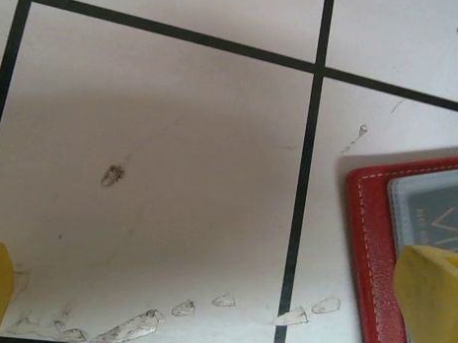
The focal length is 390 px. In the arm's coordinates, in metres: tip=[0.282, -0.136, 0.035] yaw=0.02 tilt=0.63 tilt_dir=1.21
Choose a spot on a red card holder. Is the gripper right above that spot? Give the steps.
Red card holder: at (367, 183)
Spot straight below the gripper: (178, 241)
Error right in the picture ~ 0.066 m
Error up in the picture ~ 0.018 m
Picture right, in the arm's axes = (cos(yaw), sin(yaw)) = (cos(0.02), sin(0.02)) = (1.000, 0.020)
Picture up, in the arm's axes = (-sin(yaw), cos(yaw)) = (-0.020, 1.000)
Move = error right * picture right + error up * picture up = 0.066 * (1.000, 0.020) + 0.018 * (-0.020, 1.000) = (0.066, 0.019) m
New position = tip + move = (0.282, -0.136) + (0.066, 0.019) = (0.348, -0.117) m
Distance to move = sqrt(0.066**2 + 0.019**2) = 0.069 m
Lined up (within 0.02 m)? 0.069 >= 0.02, so no
